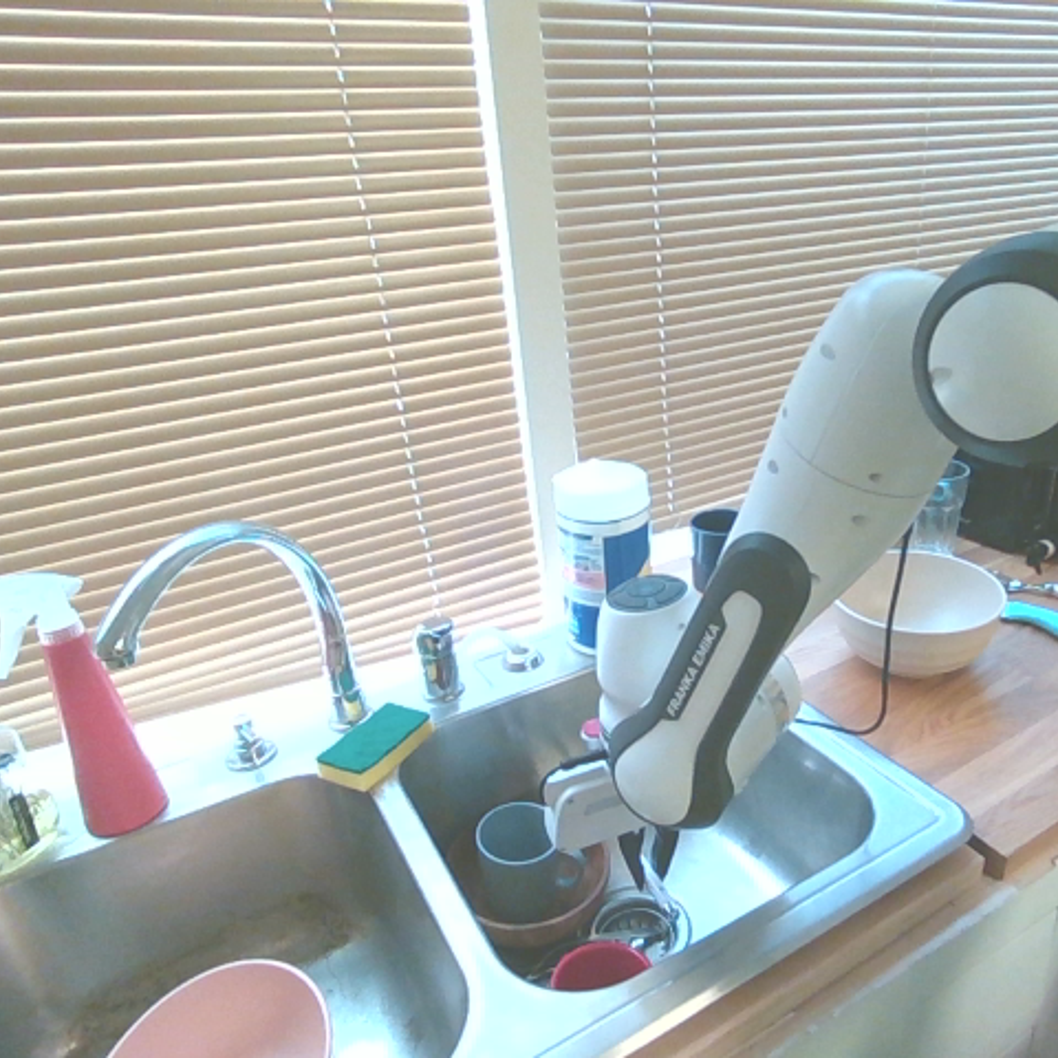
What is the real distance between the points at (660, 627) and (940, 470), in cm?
26.3
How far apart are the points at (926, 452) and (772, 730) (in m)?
0.266
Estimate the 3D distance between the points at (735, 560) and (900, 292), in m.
0.185
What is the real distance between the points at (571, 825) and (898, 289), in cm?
53.7
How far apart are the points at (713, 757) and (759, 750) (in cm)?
7.4
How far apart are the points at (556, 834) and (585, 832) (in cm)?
2.8
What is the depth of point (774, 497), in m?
0.548
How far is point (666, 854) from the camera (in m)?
0.861
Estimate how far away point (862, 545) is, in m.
0.542
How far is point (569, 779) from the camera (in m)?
0.777
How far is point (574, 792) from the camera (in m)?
0.767
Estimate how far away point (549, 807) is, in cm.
78.1
